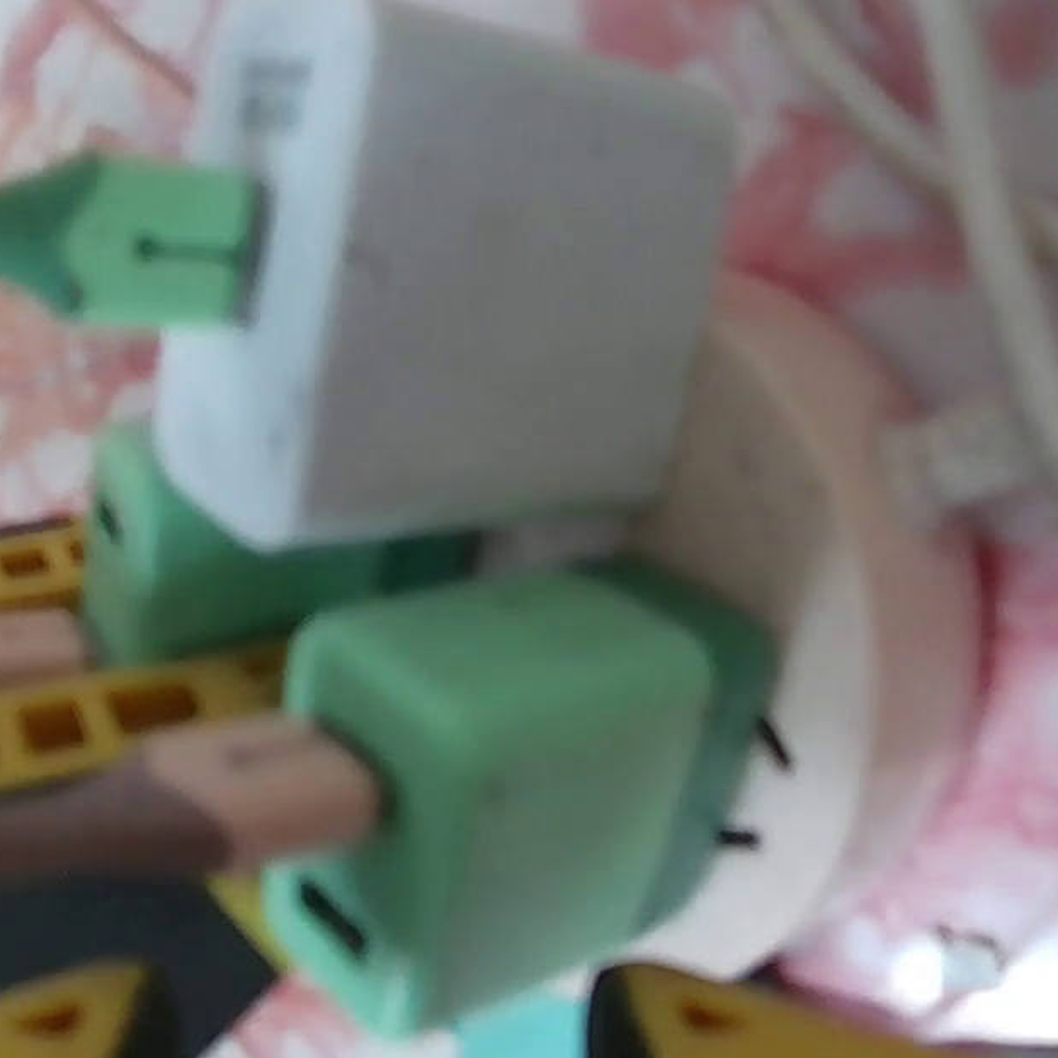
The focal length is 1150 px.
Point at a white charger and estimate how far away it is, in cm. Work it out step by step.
Pixel: (492, 235)
Opposite edges: (401, 533), (482, 26)
Apparent span = sqrt((482 - 401)^2 + (533 - 26)^2) = 513 px
Real span ≈ 4.8 cm
Depth = focal length * real span / apparent span = 1150 * 4.8 / 513 = 10.8 cm
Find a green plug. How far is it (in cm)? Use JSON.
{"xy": [121, 242], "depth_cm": 9.4}
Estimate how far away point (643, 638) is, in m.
0.109
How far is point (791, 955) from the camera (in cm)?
15.1
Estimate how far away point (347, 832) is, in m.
0.101
